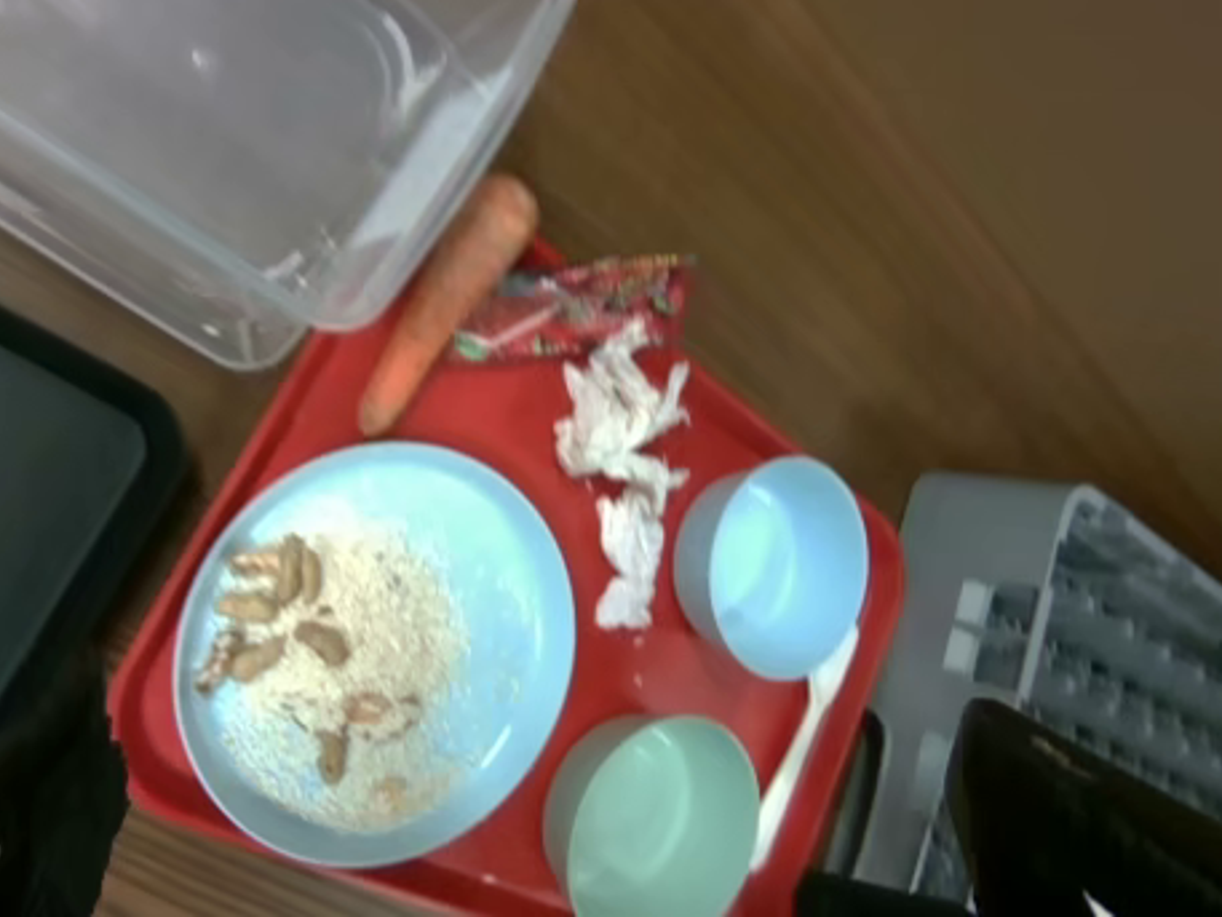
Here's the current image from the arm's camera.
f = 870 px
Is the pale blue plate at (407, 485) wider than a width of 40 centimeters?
nope
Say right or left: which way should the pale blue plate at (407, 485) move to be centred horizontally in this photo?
right
